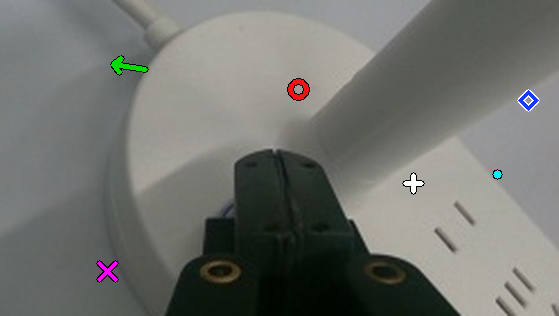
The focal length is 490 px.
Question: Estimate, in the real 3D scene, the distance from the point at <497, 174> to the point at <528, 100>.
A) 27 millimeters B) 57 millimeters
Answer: B)

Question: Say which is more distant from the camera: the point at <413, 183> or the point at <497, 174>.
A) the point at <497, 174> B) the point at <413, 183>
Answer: A)

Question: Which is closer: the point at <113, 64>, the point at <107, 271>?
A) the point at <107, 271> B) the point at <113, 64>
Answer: A)

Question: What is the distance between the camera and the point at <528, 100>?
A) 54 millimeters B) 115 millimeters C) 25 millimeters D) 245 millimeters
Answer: D)

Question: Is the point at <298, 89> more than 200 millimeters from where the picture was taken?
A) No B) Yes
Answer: A)

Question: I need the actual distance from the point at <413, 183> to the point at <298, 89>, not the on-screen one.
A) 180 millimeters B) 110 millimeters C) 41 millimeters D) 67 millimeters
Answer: C)

